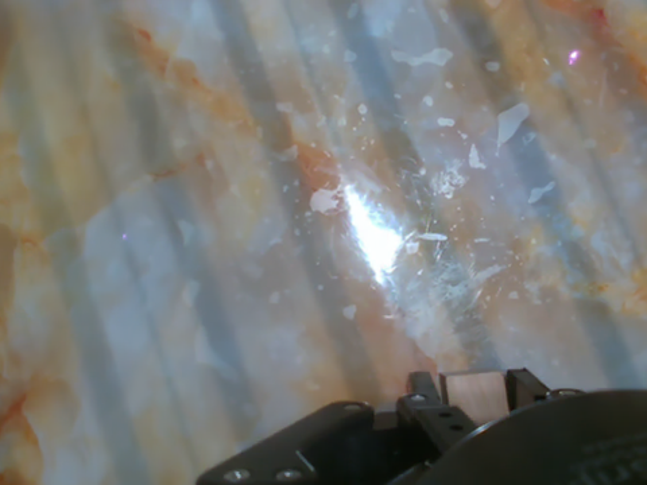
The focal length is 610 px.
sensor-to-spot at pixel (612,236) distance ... 22 centimeters
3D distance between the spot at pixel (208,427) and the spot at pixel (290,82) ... 14 centimeters
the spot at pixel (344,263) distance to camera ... 23 centimeters
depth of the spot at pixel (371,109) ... 24 centimeters
